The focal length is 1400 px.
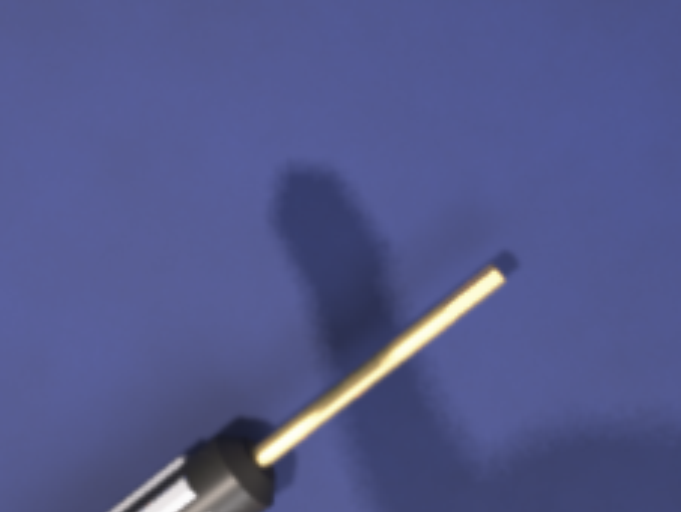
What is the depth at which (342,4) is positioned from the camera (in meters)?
0.223

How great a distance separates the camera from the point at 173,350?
9.25 inches

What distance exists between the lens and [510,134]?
22.5 cm

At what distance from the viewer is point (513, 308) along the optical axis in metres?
0.230

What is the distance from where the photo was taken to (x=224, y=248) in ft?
0.759

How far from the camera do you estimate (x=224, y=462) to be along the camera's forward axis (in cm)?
22.3

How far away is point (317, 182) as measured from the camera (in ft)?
0.749
